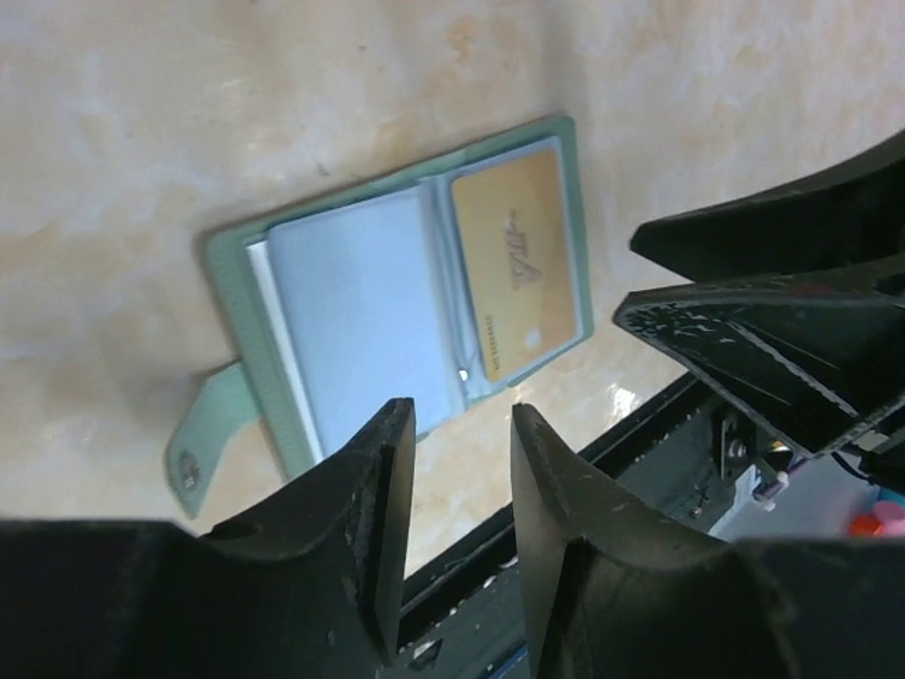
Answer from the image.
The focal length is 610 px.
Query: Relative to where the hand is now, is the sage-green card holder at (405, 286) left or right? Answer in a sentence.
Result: I'd say left.
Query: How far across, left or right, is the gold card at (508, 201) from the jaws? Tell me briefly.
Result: Just about 0.8 inches to the right.
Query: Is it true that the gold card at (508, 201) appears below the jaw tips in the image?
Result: No.
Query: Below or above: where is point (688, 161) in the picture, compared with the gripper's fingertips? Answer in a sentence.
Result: Point (688, 161) appears above the gripper's fingertips in the picture.
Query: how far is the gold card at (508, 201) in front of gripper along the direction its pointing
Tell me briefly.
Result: Roughly 4.5 inches ahead of the tips.
